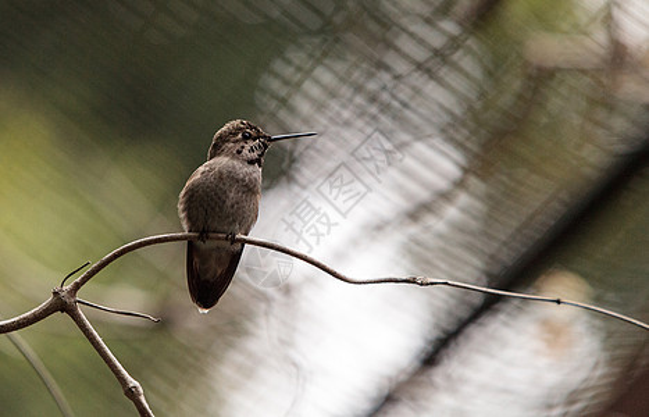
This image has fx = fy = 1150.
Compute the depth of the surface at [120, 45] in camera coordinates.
Roughly 0.433 meters
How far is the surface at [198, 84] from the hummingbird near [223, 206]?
Roughly 0.096 meters
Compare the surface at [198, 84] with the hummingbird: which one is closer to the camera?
The surface at [198, 84]
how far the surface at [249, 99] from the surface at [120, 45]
Roughly 0.054 meters
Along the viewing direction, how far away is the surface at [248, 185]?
Roughly 0.532 meters
